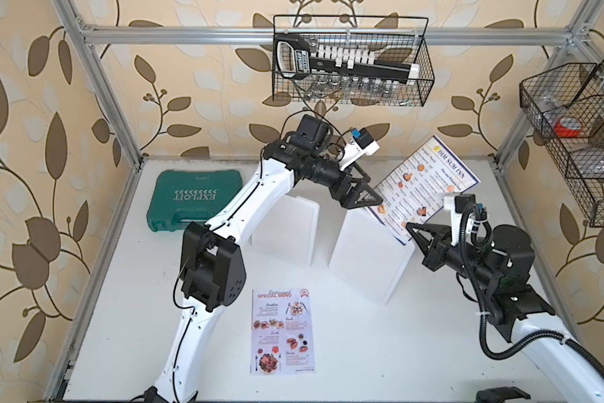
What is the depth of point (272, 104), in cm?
110.5
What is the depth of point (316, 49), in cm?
83.3
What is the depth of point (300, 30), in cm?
92.5
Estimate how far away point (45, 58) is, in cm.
84.1
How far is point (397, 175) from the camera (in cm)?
81.0
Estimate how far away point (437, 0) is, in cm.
88.0
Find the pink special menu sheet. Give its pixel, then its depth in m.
(282, 332), 0.881 m
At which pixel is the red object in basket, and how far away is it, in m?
(562, 131), 0.825 m
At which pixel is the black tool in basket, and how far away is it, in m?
(296, 53), 0.851 m
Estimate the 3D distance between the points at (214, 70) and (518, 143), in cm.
93.1
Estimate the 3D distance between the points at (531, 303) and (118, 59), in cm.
106.4
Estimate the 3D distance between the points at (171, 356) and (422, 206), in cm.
53.4
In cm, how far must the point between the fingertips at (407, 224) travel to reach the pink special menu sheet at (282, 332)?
37.6
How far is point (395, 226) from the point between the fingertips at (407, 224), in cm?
2.6
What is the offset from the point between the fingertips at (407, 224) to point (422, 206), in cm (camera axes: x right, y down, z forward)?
2.4, -3.7, -2.0
